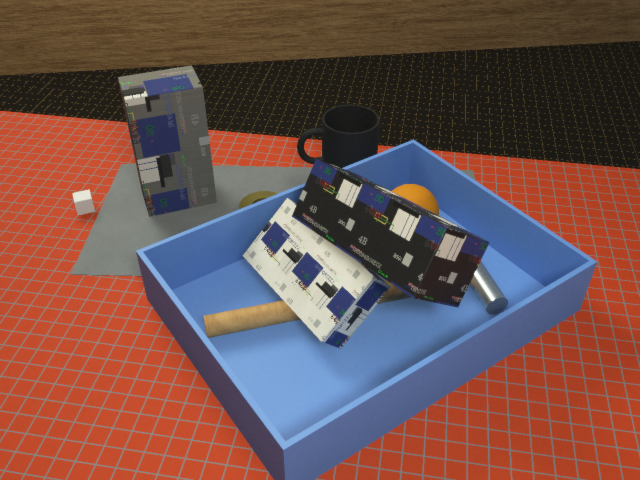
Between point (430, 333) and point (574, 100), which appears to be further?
point (574, 100)

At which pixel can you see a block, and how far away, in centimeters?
[83, 202], 89.5 centimeters

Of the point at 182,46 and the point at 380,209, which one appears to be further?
the point at 182,46

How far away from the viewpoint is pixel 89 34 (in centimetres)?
303.6

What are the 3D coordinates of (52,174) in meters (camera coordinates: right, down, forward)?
(-0.389, -0.095, 0.979)

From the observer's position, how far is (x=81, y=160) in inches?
39.64

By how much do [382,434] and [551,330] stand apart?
240mm

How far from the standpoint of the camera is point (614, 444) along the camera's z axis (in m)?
0.639

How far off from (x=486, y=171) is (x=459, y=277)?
1.256ft

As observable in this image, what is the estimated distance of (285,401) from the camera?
67.1cm

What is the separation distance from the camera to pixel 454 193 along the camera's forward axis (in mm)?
872

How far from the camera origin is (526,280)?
0.805 metres

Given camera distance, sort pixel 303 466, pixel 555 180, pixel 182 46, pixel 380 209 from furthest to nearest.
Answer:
pixel 182 46
pixel 555 180
pixel 380 209
pixel 303 466

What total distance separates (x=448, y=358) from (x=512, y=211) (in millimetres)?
239

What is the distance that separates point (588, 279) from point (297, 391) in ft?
1.114

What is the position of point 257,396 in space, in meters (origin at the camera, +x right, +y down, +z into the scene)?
(-0.063, 0.157, 0.676)

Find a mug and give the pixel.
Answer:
(344, 143)

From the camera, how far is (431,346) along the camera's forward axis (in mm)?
726

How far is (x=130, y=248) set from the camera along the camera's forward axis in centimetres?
85.3
